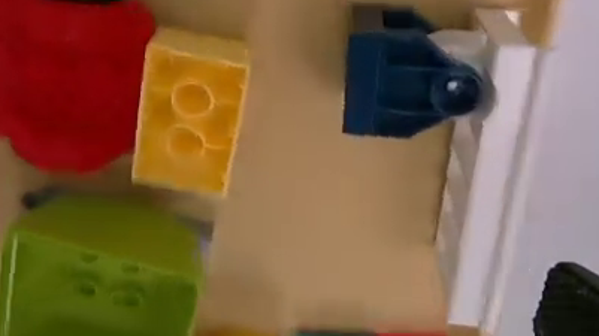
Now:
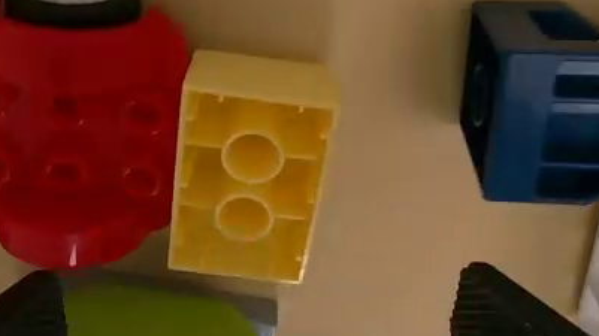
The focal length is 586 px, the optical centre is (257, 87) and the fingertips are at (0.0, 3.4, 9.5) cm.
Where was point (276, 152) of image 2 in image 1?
[208, 97]
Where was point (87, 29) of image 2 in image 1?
[85, 4]
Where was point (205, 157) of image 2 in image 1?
[161, 103]
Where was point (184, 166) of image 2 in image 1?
[145, 104]
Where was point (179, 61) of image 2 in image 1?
[146, 33]
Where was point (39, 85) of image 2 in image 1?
[50, 41]
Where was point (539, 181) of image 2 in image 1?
[377, 120]
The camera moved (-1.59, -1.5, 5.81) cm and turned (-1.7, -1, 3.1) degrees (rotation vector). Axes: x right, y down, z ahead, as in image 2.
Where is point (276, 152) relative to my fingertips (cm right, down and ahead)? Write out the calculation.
In image 1: (208, 97)
Lens distortion: small
Corrected for the turn = (208, 97) rotated by (1.7, 1, -3.1) degrees = (218, 82)
Shift in y = 82 - 152 = -70 px
Pixels from centre = 82 - 87 = -5 px
Depth = (focal length × move down - pixels from centre × move ahead) / shift = (586 × (-1.5) - (-5) × 5.81) / (-70) = (-879 - (-29.05)) / (-70) = -849.95 / (-70) = 12.1 cm
Right of the camera = (x - centre x) × depth / focal length = (276 - 257) × 12.1 / 586 = 0.4 cm
Down from the camera = (y - centre y) × depth / focal length = (152 - 87) × 12.1 / 586 = 1.3 cm
Offset = (right, down, depth) - fingertips = (0.4, 1.3, 12.1) - (0.0, 3.4, 9.5) = (0.4, -2.1, 2.6) cm
Would the fingertips close on that exact spot? no
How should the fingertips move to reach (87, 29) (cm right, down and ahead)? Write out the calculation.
In image 1: (85, 4)
Lens distortion: small
Corrected for the turn = (85, 4) rotated by (1.7, 1, -3.1) degrees = (91, -4)
Shift in y = -4 - 29 = -33 px
Pixels from centre = -4 - 87 = -91 px
Depth = (focal length × move down - pixels from centre × move ahead) / shift = (586 × (-1.5) - (-91) × 5.81) / (-33) = (-879 - (-528.71)) / (-33) = -350.29 / (-33) = 10.6 cm
Right of the camera = (x - centre x) × depth / focal length = (87 - 257) × 10.6 / 586 = -3.1 cm
Down from the camera = (y - centre y) × depth / focal length = (29 - 87) × 10.6 / 586 = -1.0 cm
Offset = (right, down, depth) - fingertips = (-3.1, -1.0, 10.6) - (0.0, 3.4, 9.5) = (-3.1, -4.4, 1.1) cm
Would the fingertips close on that exact spot? no
